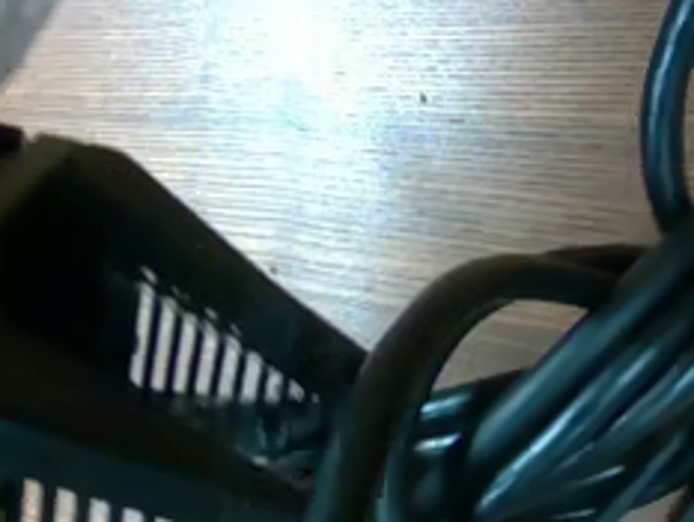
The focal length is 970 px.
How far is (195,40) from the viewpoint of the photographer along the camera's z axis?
14.02 inches

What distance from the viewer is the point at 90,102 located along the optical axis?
385 millimetres

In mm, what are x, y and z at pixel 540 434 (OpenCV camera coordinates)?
(28, 25, 141)

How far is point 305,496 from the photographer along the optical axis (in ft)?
0.459

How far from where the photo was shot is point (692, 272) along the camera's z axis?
144 mm

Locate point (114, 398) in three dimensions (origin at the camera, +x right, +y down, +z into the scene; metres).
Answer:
(-0.032, 0.019, 0.131)

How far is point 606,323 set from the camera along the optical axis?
0.458ft

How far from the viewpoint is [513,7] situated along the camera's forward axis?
11.47 inches

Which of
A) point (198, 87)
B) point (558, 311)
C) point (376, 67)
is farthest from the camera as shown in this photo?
point (198, 87)

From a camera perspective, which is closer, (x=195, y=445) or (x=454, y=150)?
(x=195, y=445)

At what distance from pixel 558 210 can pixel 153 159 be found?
0.160 meters

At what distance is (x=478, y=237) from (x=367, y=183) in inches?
1.69

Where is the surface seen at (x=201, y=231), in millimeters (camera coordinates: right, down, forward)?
(-27, -5, 179)

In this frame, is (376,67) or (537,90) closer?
(537,90)

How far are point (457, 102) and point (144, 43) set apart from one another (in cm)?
13.4

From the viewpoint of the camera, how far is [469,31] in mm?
299

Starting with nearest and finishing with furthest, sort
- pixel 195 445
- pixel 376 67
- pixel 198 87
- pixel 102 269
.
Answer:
pixel 195 445, pixel 102 269, pixel 376 67, pixel 198 87

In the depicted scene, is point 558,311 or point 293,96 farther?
point 293,96

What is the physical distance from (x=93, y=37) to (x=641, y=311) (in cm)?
29.8

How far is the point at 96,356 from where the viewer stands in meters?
0.182

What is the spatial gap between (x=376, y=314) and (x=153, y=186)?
0.479 ft

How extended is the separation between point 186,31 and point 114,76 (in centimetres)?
3.9

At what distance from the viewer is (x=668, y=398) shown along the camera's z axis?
0.142 m
